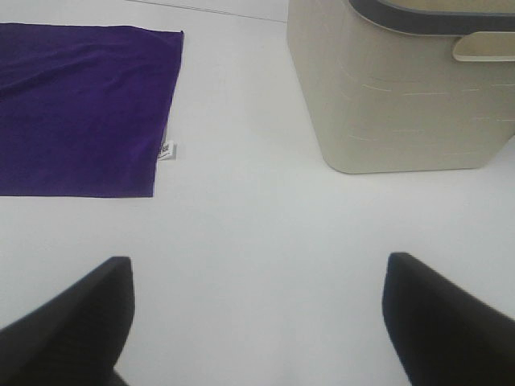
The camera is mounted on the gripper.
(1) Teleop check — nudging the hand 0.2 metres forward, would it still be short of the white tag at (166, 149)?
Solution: yep
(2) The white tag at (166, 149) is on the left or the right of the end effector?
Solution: left
